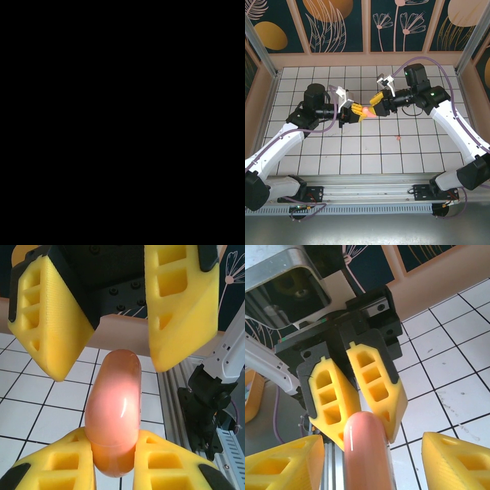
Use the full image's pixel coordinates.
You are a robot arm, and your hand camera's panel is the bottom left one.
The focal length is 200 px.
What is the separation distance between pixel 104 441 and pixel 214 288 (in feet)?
0.219

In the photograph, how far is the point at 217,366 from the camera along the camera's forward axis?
415 millimetres

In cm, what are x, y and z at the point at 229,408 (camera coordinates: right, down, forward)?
(30.6, 11.6, 59.4)

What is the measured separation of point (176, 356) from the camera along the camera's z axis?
81 millimetres

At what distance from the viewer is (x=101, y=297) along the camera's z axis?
14.5 cm

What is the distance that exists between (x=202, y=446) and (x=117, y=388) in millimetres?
454

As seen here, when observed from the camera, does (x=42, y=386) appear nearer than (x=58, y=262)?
No

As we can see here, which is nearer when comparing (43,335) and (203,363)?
(43,335)

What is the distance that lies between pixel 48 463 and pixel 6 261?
762mm

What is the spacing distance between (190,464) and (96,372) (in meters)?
0.562

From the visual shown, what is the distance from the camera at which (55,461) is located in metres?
0.067

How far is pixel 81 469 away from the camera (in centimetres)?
6.0

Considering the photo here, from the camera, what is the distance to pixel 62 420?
0.456 metres

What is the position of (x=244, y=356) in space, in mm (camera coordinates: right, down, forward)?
(227, -21, 392)

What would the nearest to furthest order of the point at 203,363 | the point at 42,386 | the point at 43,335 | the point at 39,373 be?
the point at 43,335
the point at 203,363
the point at 42,386
the point at 39,373

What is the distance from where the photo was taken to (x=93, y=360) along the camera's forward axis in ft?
2.178

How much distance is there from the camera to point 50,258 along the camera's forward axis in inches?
4.03
